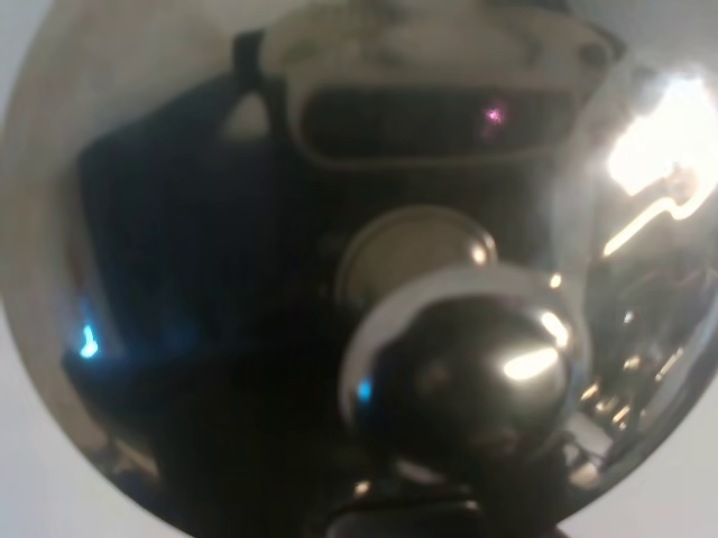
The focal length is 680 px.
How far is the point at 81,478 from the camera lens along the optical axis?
0.818 ft

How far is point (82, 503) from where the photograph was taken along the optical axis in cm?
25.4

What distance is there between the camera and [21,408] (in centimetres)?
23.6
